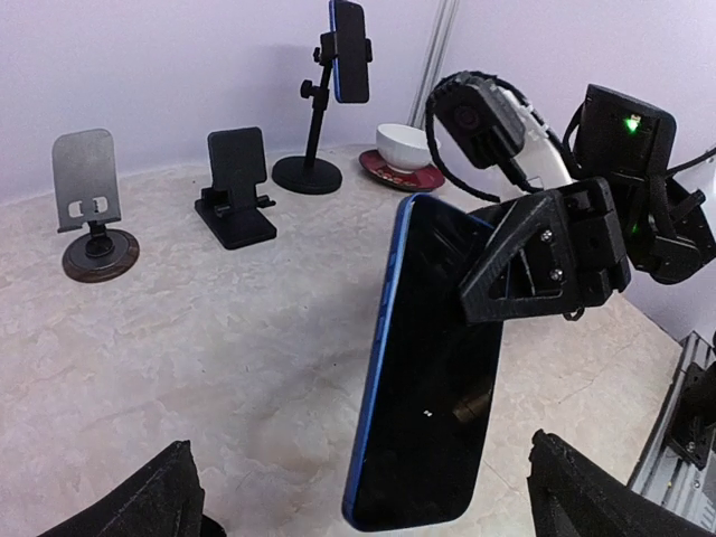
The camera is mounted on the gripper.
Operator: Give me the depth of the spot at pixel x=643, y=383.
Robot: 39.0 cm
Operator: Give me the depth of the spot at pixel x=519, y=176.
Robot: 21.2 cm
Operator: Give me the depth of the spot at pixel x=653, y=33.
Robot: 43.4 cm
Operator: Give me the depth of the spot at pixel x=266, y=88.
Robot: 61.7 cm
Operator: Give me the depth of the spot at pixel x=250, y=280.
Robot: 40.5 cm
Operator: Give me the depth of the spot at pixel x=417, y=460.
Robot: 14.7 cm
